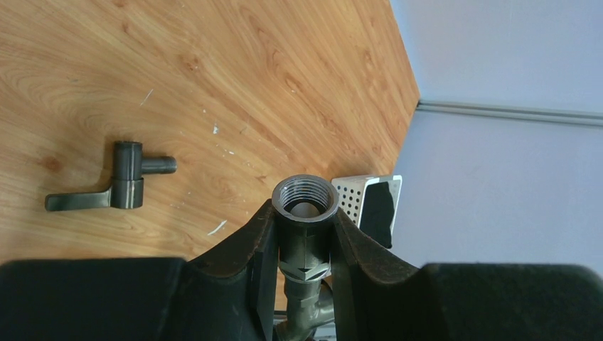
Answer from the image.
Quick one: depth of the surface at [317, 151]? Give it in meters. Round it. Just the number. 0.59
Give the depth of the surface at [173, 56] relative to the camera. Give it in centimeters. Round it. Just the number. 33
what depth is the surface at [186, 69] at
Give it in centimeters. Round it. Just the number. 34
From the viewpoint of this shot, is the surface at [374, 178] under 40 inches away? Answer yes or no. Yes.
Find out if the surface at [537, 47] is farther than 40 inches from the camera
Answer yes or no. No.
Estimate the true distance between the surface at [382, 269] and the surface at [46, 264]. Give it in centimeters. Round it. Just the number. 6
